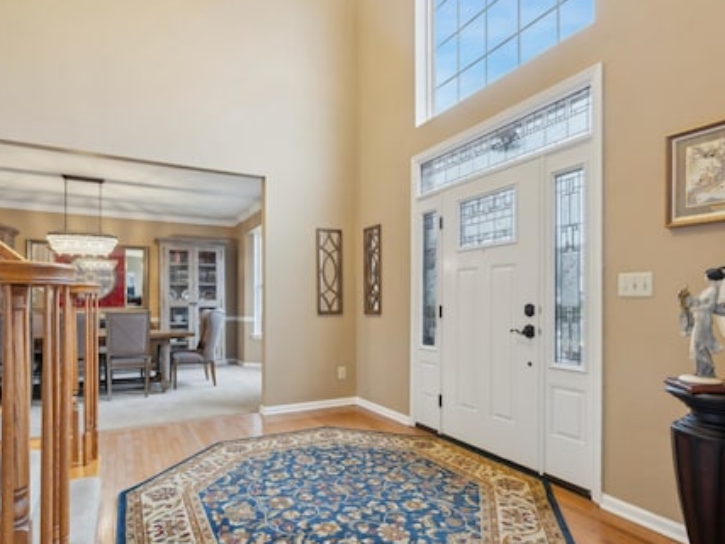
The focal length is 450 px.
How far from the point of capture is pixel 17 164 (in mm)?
4742

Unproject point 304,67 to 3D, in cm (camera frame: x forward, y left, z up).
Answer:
(458, 60, 202)

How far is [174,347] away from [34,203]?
2.94 m

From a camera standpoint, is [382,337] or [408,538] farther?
[382,337]

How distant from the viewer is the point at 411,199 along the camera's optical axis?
158 inches

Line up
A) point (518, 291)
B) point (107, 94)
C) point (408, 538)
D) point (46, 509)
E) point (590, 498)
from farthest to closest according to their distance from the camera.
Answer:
point (107, 94)
point (518, 291)
point (590, 498)
point (408, 538)
point (46, 509)

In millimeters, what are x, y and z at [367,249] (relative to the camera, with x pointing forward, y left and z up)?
(4515, -27, 213)

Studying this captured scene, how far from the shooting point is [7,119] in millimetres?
3276

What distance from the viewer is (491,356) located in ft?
10.4

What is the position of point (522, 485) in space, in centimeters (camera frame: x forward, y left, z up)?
(262, -92, -126)

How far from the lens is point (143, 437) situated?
3344 millimetres

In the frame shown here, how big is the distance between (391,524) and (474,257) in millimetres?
1934

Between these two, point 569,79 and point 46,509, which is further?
point 569,79

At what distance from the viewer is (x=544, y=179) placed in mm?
2867

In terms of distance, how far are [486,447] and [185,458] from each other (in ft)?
6.87

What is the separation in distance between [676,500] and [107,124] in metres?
4.48

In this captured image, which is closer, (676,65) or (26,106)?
(676,65)

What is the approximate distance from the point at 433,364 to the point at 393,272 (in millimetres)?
944

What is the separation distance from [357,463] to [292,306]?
1.83m

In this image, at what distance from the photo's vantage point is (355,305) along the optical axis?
4649mm

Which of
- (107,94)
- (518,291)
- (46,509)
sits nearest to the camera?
(46,509)

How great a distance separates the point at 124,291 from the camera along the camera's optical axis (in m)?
7.03

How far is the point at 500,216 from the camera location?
3187mm
